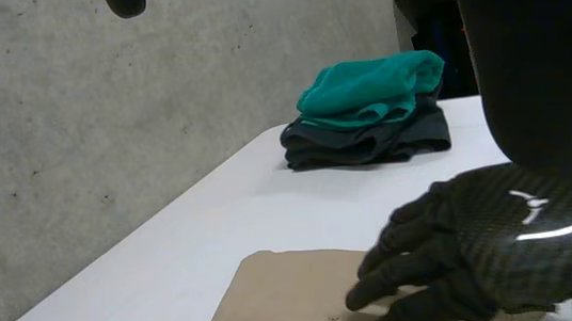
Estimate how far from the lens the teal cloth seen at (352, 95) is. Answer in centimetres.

Roughly 63.3 centimetres.

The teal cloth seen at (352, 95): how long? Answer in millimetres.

Roughly 228 millimetres.

